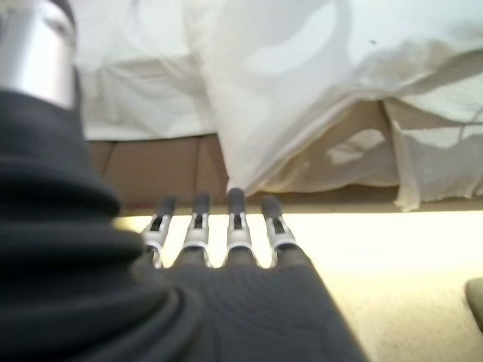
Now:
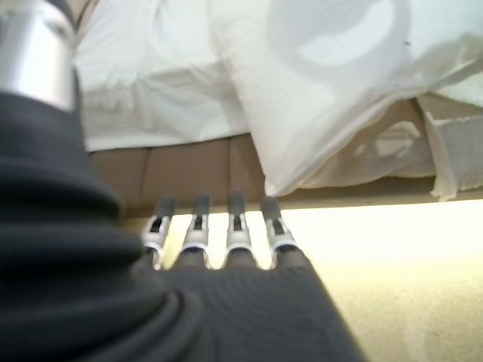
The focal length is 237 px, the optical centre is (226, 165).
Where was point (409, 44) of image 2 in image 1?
[374, 43]
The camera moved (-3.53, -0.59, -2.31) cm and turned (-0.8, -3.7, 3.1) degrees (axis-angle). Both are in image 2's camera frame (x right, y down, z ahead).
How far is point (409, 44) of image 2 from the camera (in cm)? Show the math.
In image 1: (374, 43)
Lens distortion: too large to triangulate
Estimated depth ≈ 28.4 cm
